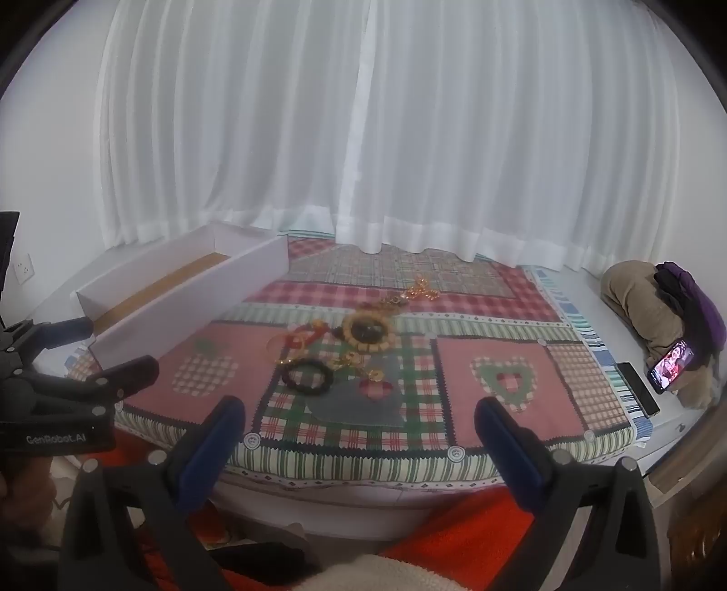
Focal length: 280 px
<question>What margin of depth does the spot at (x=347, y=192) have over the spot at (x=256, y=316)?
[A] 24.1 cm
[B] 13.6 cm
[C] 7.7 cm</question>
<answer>A</answer>
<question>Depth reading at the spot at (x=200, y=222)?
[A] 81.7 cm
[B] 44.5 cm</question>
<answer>A</answer>
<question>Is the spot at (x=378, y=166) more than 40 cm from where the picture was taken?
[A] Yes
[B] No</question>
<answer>A</answer>
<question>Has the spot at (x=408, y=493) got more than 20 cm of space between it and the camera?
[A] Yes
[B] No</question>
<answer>A</answer>
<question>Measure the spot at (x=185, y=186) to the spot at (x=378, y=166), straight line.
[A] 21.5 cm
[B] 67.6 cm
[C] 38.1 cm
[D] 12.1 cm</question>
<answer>B</answer>
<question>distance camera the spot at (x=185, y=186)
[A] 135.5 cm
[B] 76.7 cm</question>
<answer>B</answer>
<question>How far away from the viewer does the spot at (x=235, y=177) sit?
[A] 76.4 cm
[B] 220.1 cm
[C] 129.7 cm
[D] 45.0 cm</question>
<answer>A</answer>
